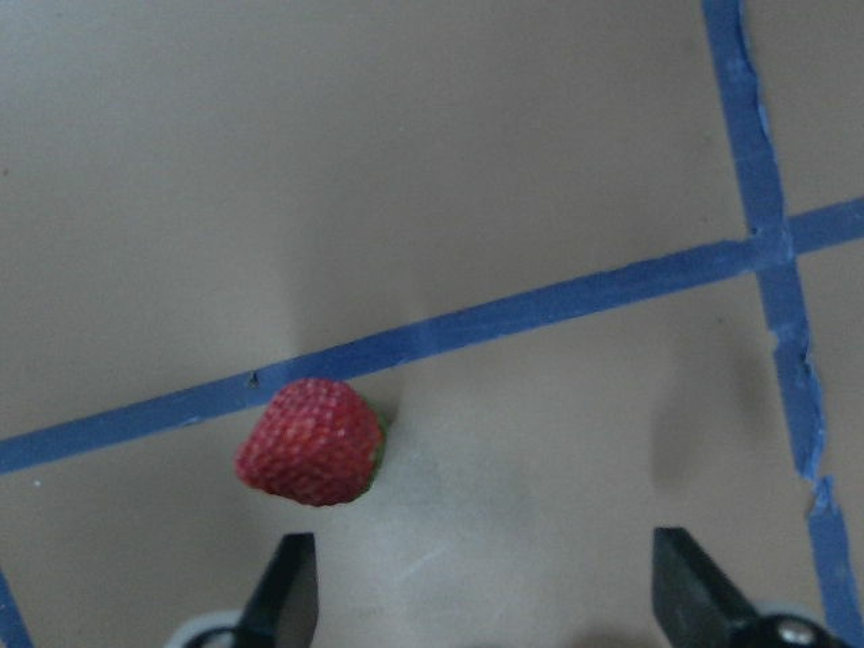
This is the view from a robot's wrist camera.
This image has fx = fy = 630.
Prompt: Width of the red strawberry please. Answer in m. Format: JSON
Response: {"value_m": 0.033}

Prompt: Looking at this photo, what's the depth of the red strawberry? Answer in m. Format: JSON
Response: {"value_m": 0.154}

